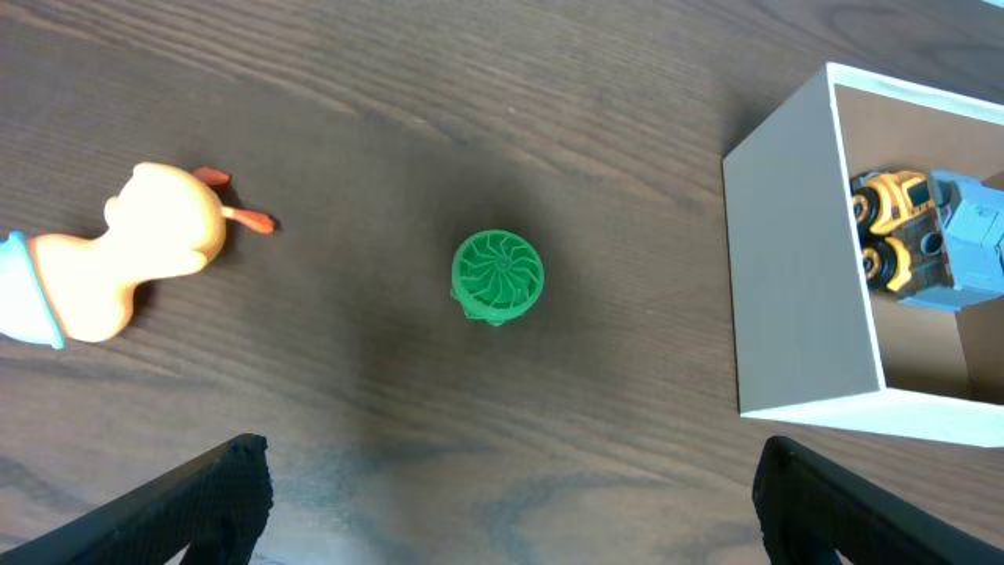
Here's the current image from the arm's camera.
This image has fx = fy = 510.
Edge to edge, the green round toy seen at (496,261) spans 5.3 centimetres.
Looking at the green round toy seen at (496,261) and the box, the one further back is the green round toy.
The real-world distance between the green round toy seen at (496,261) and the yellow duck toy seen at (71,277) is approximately 19.8 centimetres.
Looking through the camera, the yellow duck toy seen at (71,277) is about 22.5 centimetres away.
